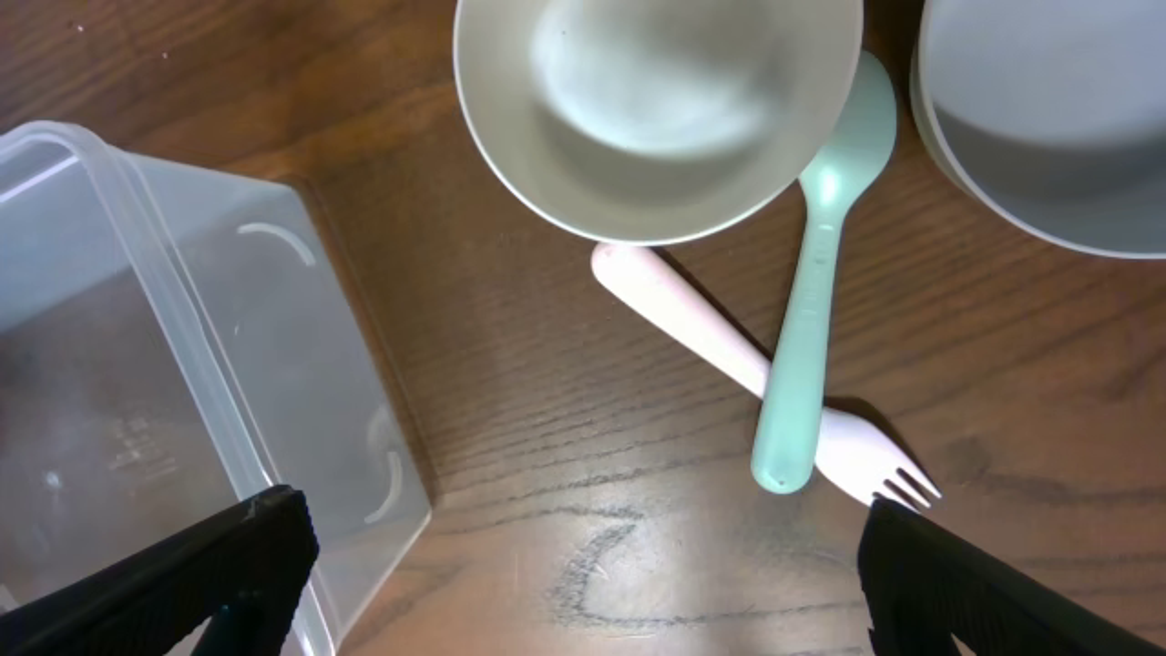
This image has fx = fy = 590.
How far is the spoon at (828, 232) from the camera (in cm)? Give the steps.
Physical size ≈ 15.7 cm
Edge pixels: (764, 488), (873, 57)
Size in the image = √((873 - 764)² + (488 - 57)²) = 445 px
Depth = focal length × physical size / size in the image = 590 × 15.7 / 445 = 20.8 cm
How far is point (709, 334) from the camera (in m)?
0.224
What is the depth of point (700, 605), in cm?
24.4
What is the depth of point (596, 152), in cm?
22.6
